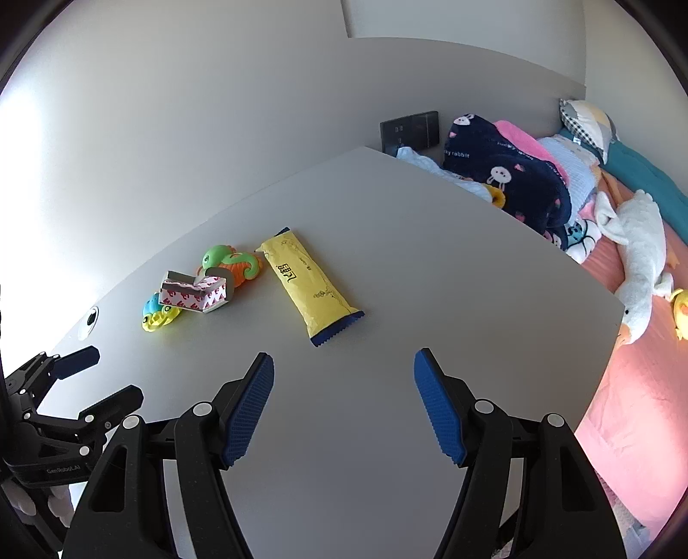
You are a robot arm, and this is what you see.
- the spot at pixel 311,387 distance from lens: 19.1 cm
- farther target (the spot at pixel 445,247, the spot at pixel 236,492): the spot at pixel 445,247
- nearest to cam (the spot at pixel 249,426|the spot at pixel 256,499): the spot at pixel 249,426
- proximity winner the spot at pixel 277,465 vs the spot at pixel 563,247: the spot at pixel 277,465
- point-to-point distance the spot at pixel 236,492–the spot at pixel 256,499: 1.7 cm
